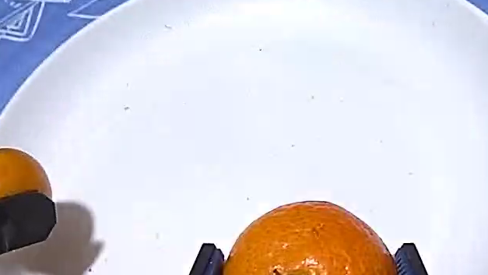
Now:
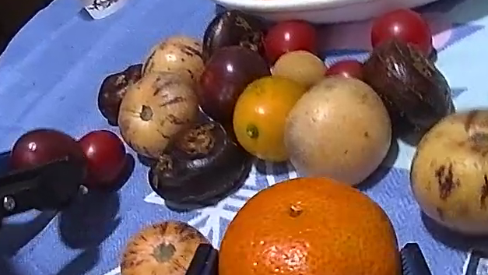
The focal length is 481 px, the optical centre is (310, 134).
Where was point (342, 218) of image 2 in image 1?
moved
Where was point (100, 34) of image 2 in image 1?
out of view
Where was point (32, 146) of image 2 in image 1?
moved
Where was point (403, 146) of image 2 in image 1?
out of view
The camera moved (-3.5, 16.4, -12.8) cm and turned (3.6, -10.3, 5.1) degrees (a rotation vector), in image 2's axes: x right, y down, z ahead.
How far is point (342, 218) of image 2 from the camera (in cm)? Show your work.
Same point in image 1: it moved, so can't triangulate
Depth ~ 11.2 cm
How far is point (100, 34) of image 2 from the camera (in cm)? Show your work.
Same point in image 1: out of view, so can't triangulate
Depth ~ 41.4 cm
